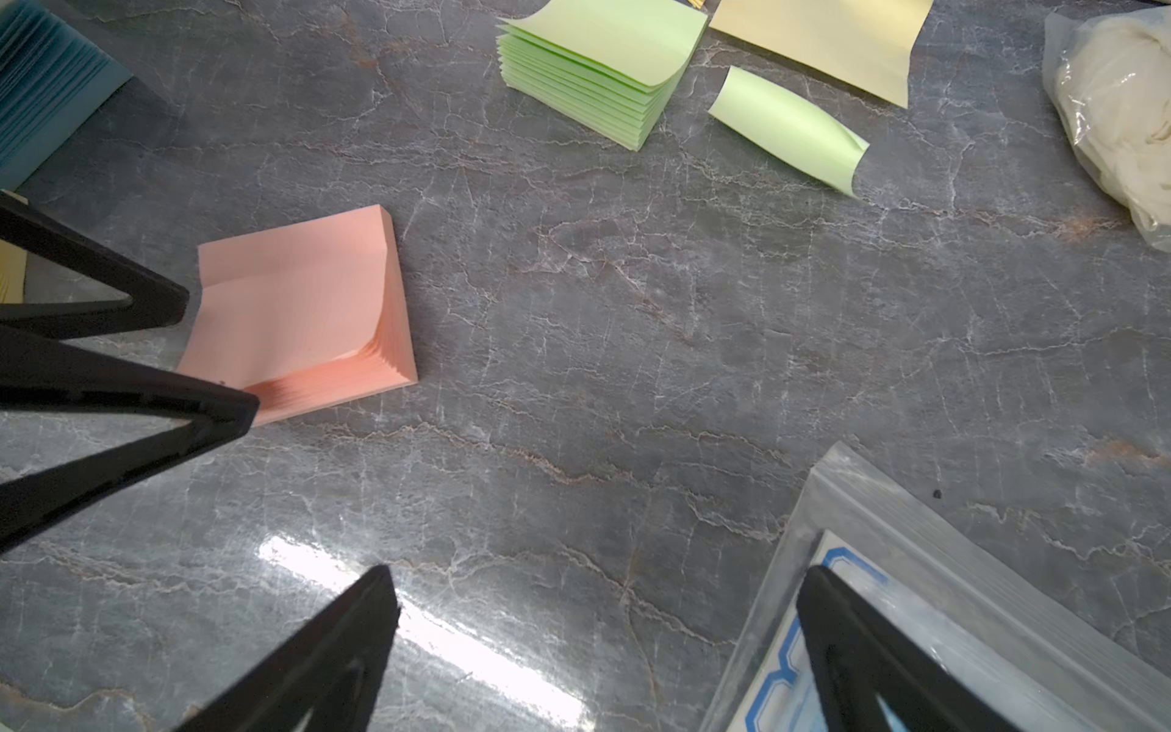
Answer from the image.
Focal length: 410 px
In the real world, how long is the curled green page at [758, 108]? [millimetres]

75

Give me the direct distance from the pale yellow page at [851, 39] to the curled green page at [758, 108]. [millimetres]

72

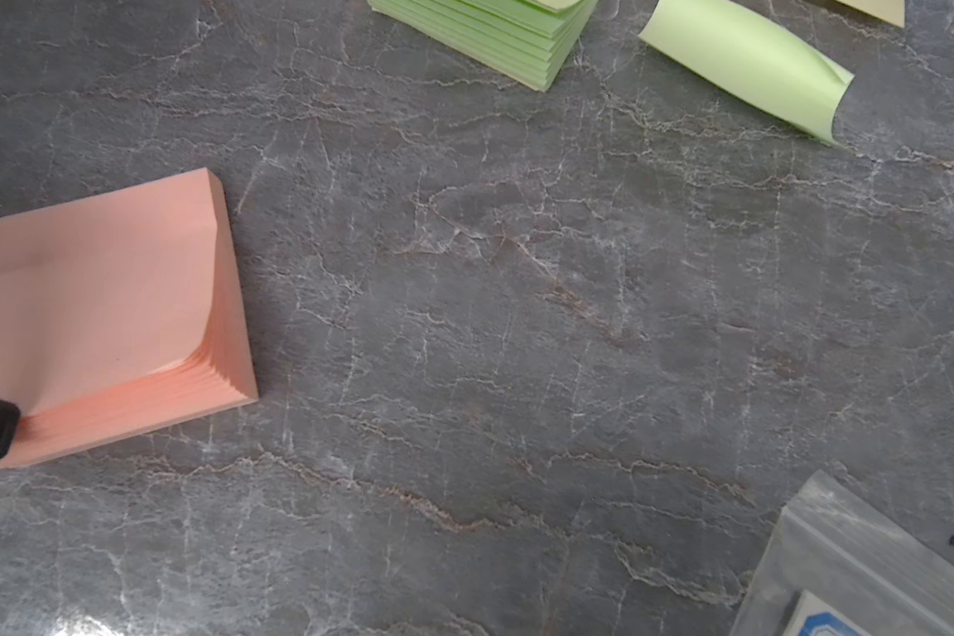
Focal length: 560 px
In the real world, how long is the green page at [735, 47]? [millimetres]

76

